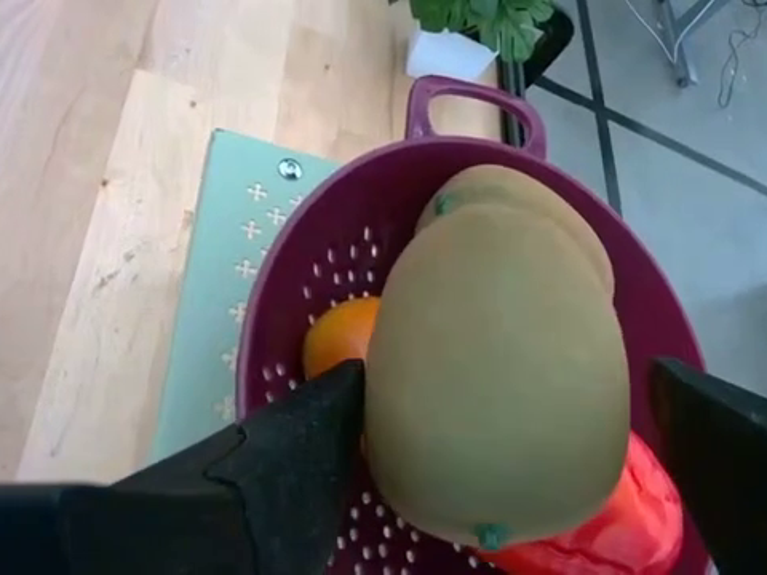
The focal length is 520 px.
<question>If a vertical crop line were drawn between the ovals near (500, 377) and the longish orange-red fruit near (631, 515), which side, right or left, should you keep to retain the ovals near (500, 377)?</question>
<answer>left</answer>
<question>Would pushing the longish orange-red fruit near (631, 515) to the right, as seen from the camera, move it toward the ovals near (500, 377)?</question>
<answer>no</answer>
